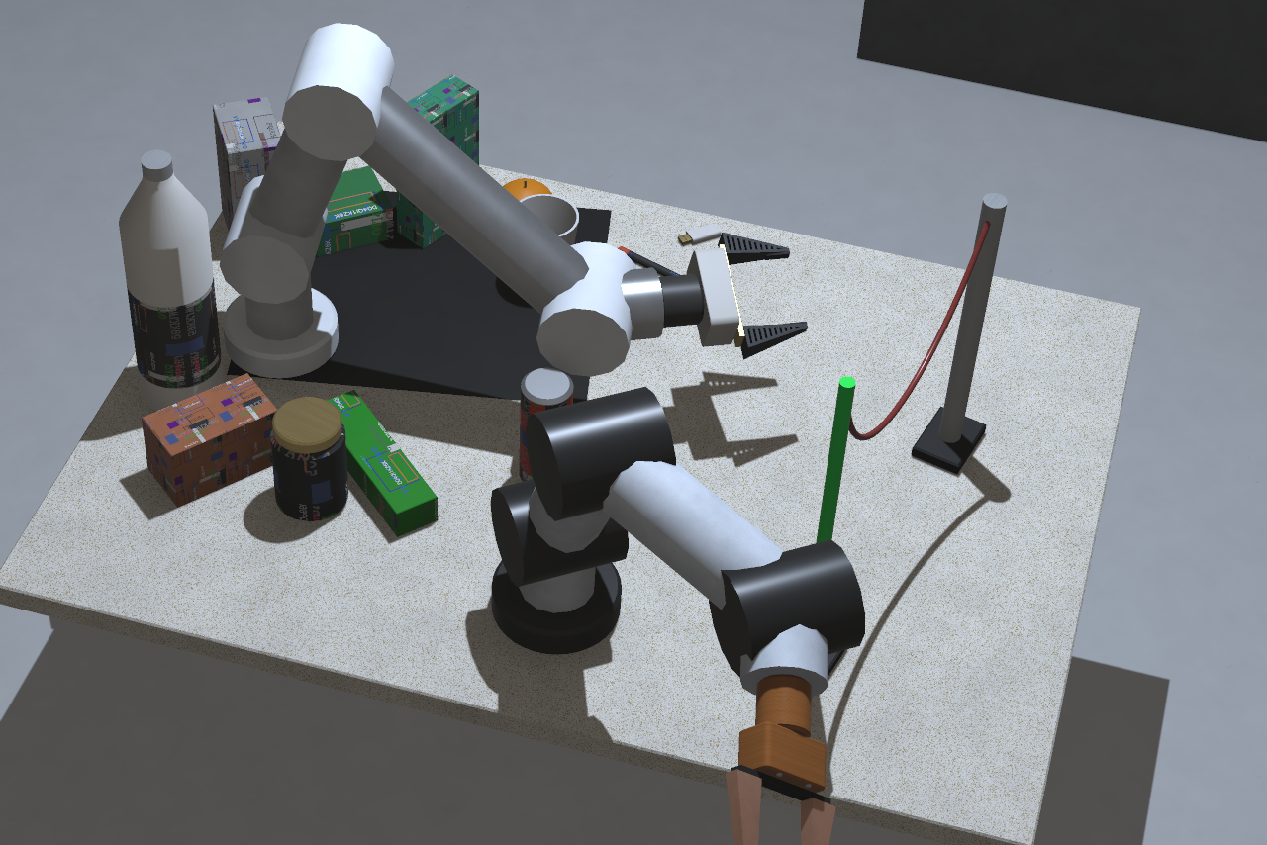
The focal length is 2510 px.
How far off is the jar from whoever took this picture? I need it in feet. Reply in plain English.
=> Seen from the camera, the jar lies at a depth of 8.1 feet.
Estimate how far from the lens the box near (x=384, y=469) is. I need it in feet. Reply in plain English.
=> The box near (x=384, y=469) has a depth from the camera of 8.4 feet.
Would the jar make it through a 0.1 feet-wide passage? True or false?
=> False
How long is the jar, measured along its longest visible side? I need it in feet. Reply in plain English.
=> The span of the jar along its longest direction is 0.4 feet.
